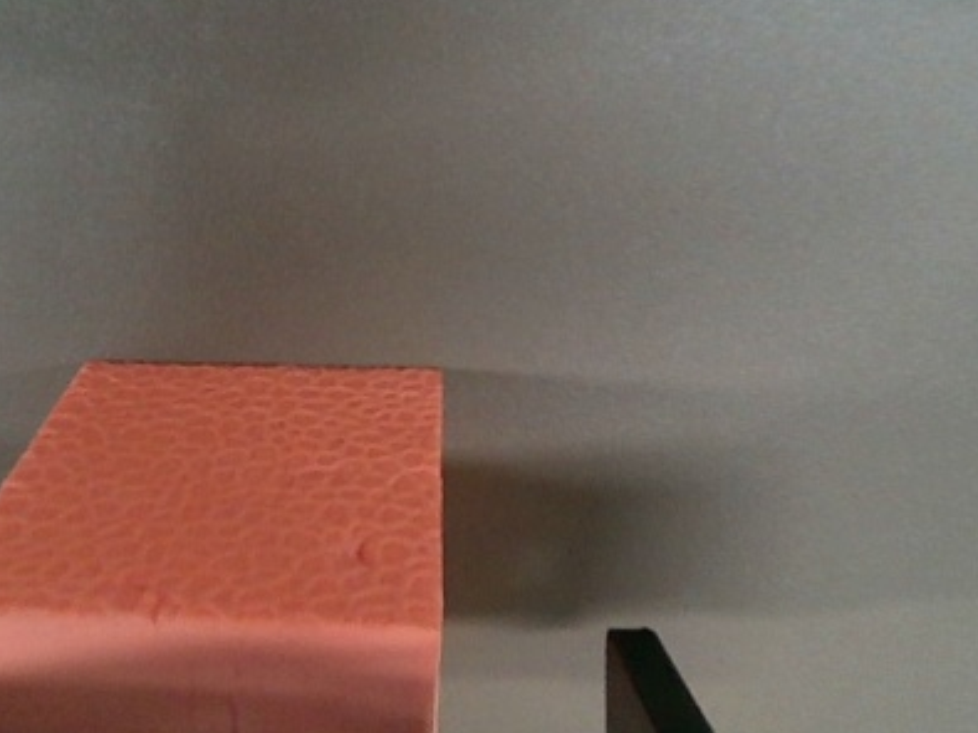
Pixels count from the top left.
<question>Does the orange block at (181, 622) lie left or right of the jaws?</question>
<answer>left</answer>
